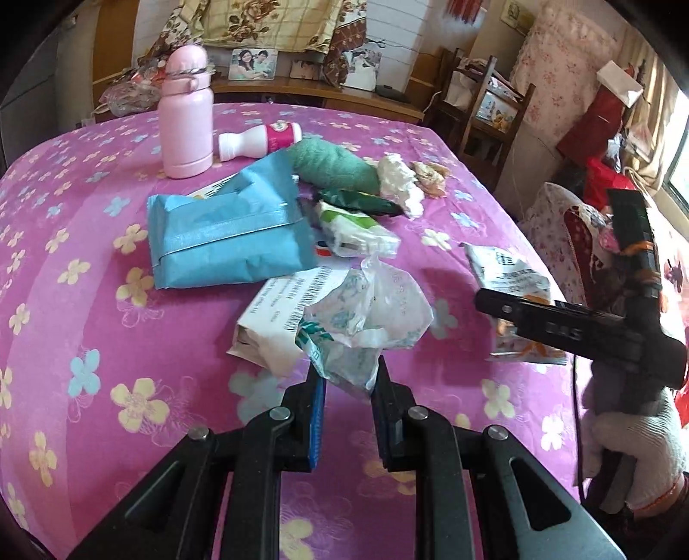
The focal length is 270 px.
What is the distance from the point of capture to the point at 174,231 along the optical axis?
5.67 inches

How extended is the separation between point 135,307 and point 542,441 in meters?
0.349

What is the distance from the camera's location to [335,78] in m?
1.066

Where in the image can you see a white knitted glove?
[641,455]

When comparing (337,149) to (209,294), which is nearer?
(209,294)

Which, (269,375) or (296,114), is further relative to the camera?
(296,114)

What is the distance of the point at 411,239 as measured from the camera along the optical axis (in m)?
0.268

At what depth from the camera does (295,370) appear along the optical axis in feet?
0.518

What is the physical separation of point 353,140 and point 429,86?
1420 mm

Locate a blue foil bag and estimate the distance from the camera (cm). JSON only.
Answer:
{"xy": [224, 233], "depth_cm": 15.6}

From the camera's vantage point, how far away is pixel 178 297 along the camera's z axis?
16.7 cm

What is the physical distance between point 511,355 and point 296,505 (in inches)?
6.89

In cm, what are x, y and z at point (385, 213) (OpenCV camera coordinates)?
(4.2, -8.3, 25.4)

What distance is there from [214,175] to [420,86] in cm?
165.2

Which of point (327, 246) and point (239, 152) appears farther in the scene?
point (239, 152)

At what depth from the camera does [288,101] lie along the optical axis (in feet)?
3.549

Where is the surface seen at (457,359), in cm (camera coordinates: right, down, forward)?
(8.9, 5.0, 19.0)

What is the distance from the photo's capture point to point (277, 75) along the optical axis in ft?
3.536

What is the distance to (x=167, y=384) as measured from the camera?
0.130m
